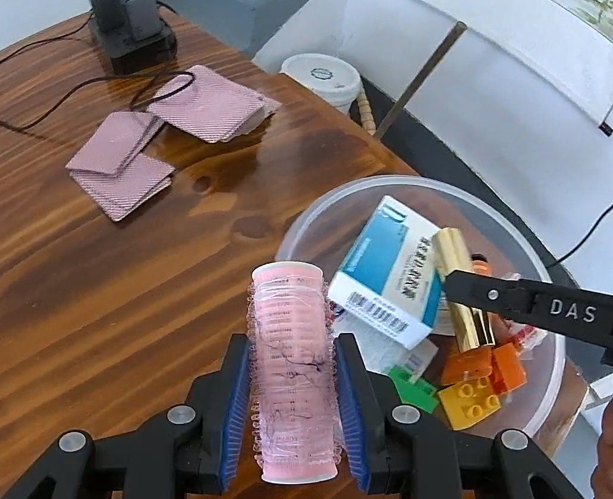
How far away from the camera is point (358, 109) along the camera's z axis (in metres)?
1.322

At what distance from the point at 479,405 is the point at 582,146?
0.969 metres

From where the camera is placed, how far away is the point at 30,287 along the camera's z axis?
229mm

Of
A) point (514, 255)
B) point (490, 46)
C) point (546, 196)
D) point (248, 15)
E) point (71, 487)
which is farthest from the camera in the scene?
point (248, 15)

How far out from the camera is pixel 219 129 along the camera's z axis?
11.60 inches

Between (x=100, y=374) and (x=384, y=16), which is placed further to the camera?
(x=384, y=16)

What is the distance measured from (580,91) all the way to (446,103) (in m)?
0.495

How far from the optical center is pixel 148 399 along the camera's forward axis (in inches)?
8.03

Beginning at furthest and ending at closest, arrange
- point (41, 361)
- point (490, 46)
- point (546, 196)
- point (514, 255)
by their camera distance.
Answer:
point (546, 196) → point (490, 46) → point (514, 255) → point (41, 361)

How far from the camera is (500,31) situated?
0.822m

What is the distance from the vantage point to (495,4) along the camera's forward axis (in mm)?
779

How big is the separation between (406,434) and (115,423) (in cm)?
19.9

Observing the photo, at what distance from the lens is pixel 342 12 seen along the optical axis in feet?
4.100

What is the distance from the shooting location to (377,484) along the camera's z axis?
65mm

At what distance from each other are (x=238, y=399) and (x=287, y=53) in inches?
56.96

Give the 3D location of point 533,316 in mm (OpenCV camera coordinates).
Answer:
(89, 26, 121)

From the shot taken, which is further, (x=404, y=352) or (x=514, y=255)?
(x=514, y=255)

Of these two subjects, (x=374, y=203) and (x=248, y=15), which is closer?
(x=374, y=203)

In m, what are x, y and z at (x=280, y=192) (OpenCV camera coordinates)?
(-0.022, -0.049, 0.310)

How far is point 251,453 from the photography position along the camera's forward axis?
0.195 m

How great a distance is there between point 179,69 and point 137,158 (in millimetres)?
178

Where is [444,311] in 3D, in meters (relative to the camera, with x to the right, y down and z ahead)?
(0.092, 0.041, 0.230)

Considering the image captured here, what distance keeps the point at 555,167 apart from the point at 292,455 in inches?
44.86
